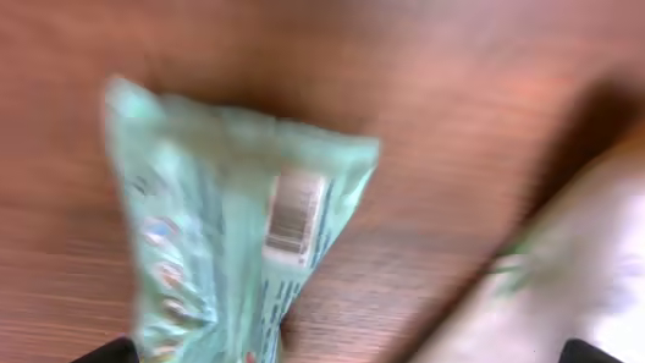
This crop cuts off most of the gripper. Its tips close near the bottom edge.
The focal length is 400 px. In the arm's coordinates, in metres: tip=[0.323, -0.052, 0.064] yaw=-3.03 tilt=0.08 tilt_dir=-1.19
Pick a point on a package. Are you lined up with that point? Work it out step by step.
Package: pixel (243, 182)
Spot straight below the gripper: (343, 233)
Error right in the picture ~ -0.032 m
Error up in the picture ~ 0.030 m
Picture right, in the arm's axes = (cos(yaw), sin(yaw)) = (cos(-3.03), sin(-3.03)) = (-0.994, -0.111)
Picture up, in the arm's axes = (-sin(yaw), cos(yaw)) = (0.111, -0.994)
Move = error right * picture right + error up * picture up = -0.032 * (-0.994, -0.111) + 0.030 * (0.111, -0.994) = (0.035, -0.026) m
New position = tip + move = (0.323, -0.052) + (0.035, -0.026) = (0.358, -0.078) m
Distance to move = sqrt(0.035**2 + (-0.026)**2) = 0.044 m
Lined up (within 0.02 m)? 0.044 >= 0.02, so no
